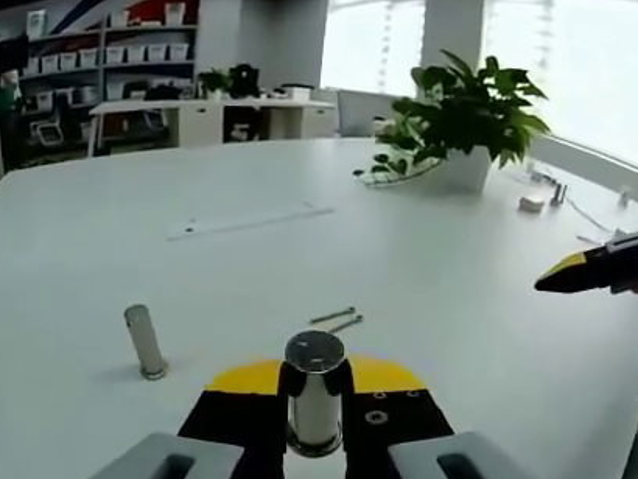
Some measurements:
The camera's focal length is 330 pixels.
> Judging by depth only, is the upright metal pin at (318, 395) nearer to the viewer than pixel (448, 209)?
yes
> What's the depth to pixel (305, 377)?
100 millimetres
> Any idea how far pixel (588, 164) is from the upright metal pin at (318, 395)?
2353 millimetres
